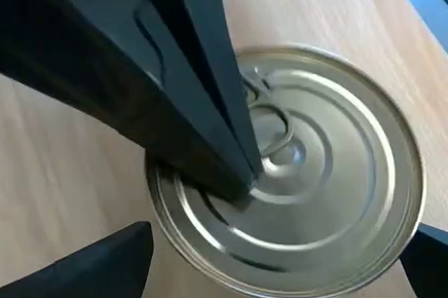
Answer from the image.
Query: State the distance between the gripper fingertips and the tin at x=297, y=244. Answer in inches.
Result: The separation between the fingertips and the tin at x=297, y=244 measures 0.4 inches.
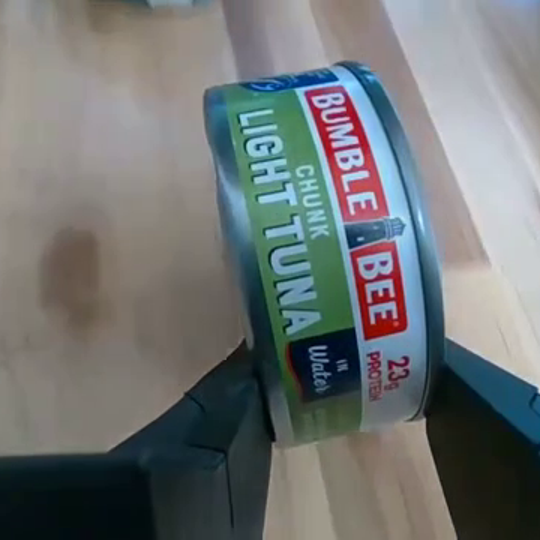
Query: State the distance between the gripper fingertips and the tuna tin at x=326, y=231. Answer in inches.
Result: The separation between the fingertips and the tuna tin at x=326, y=231 measures 1.6 inches.
